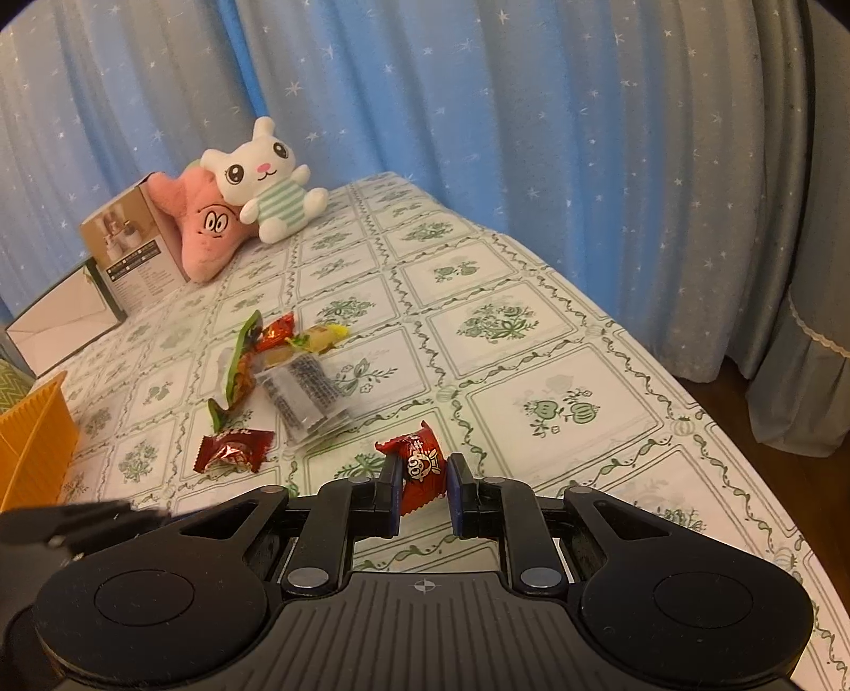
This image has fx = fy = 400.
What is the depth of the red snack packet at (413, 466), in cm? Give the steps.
Real span: about 2.6 cm
Edges: (401, 436), (428, 502)
Span in the image = sqrt((428 - 401)^2 + (502 - 436)^2) = 71 px
Distance from the camera = focal length * real span / span in the image = 400 * 2.6 / 71 = 14.6 cm
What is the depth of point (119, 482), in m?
0.246
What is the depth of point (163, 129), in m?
0.602
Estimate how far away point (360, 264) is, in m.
0.383
